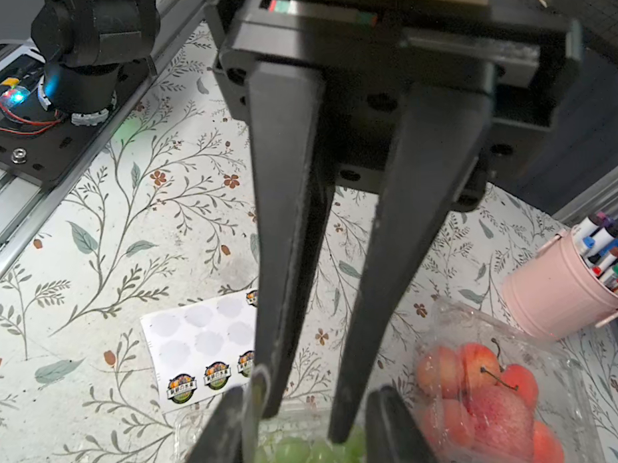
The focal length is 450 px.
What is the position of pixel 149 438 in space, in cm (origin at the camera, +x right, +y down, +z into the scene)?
(-11.2, 13.2, 34.1)

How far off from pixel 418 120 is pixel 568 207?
2.774ft

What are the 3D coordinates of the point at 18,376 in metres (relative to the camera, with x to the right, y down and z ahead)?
(-0.196, 0.089, 0.325)

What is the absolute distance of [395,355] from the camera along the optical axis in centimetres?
47.0

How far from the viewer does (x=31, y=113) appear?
414 mm

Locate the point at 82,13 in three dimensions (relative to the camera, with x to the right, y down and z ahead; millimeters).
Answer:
(-181, -163, 339)

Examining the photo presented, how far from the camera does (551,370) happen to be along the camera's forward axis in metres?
0.555

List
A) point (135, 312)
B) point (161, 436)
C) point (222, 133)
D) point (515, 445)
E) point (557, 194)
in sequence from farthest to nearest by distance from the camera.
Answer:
point (557, 194), point (222, 133), point (515, 445), point (135, 312), point (161, 436)

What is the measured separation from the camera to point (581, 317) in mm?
534

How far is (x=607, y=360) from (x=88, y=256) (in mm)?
645

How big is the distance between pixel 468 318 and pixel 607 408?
0.219m

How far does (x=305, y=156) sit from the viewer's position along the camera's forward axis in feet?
0.374

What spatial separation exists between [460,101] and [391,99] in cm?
1.9

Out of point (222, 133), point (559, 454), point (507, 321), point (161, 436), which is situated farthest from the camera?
point (507, 321)

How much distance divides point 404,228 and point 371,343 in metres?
0.027

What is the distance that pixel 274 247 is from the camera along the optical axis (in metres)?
0.118

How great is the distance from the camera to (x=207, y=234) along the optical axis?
1.465 feet

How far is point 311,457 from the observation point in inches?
13.52

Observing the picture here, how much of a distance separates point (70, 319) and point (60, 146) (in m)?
0.158

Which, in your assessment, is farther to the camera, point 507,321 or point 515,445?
point 507,321

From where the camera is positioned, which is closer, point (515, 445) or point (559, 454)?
point (515, 445)

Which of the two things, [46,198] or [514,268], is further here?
[514,268]

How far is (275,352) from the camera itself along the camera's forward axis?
0.118 metres
